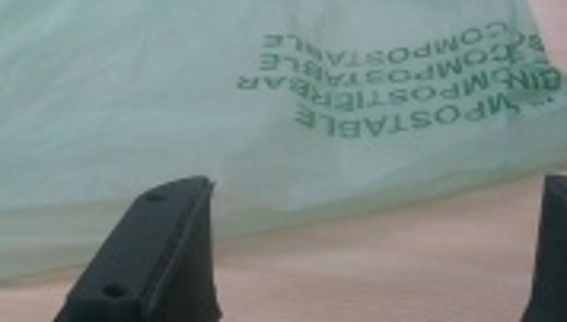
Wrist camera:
Question: Distance from the spot at pixel column 23, row 212 to the spot at pixel column 129, row 135 (cm)? No need to be exact.
Answer: approx. 4 centimeters

Question: I want the depth gap: how far behind the spot at pixel column 23, row 212 is the bag located at column 116, row 65 (cm)? No need to be exact.
Answer: approx. 5 centimeters

Question: From the viewpoint of this shot, is the spot at pixel column 129, row 135 under 10 centimeters away? Answer yes or no.
Answer: no

Question: I want the depth gap: how far behind the spot at pixel column 20, row 269 is the spot at pixel column 291, row 23 (cm)? No need to be exact.
Answer: approx. 6 centimeters

Question: From the camera, how far is the spot at pixel column 179, row 314 (cm)? No need to be exact.
Answer: approx. 8 centimeters

Question: Is the camera closer to the spot at pixel column 78, row 224 than to the spot at pixel column 371, row 285? Answer yes or no.
Answer: no

Question: So how far is the bag located at column 116, row 65 from the spot at pixel column 371, row 285 (cm)? No need to be exact.
Answer: approx. 15 centimeters

Question: Estimate the distance that separates the spot at pixel column 78, row 224 and the spot at pixel column 179, row 314. (in cm) No need to be exact.
Answer: approx. 14 centimeters

